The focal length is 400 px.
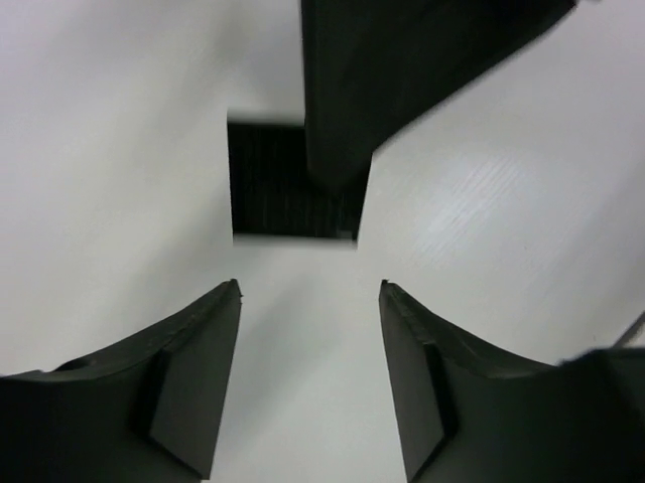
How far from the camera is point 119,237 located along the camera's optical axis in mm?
261

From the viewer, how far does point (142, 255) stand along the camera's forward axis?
0.27m

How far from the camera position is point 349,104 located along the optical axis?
111 mm

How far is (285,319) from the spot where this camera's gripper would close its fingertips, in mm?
143

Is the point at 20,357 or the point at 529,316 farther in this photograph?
the point at 529,316

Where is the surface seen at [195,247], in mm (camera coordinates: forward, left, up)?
(268, 89, -3)

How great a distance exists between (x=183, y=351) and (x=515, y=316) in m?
0.29

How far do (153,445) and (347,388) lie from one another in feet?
0.80

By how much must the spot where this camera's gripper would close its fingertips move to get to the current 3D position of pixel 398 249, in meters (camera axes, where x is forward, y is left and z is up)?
(0.139, -0.059, 0.013)

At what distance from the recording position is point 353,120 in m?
0.12

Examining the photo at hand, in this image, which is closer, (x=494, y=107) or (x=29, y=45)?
(x=29, y=45)

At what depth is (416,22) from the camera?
96 millimetres

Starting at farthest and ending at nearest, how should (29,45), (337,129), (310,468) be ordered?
(310,468) > (29,45) > (337,129)

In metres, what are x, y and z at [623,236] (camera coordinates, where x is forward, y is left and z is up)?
(0.311, -0.237, 0.004)

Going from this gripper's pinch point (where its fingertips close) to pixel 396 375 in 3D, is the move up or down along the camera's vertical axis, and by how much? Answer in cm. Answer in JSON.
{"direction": "down", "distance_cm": 2.2}

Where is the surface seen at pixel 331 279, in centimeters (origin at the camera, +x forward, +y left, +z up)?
(28.5, -0.3, -2.7)

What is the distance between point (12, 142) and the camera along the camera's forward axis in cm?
24.2

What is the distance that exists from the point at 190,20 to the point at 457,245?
235 mm

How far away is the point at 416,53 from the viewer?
101mm

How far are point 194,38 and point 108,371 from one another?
0.24m

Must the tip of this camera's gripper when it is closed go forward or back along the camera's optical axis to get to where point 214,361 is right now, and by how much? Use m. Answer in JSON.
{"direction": "back", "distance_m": 0.035}

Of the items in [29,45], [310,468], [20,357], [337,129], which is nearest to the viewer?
[337,129]

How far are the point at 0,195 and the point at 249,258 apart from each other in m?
0.16

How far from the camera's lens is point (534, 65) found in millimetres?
278

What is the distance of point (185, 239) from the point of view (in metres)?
0.27

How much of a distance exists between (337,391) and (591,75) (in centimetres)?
30.0

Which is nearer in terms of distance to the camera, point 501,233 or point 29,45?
point 29,45
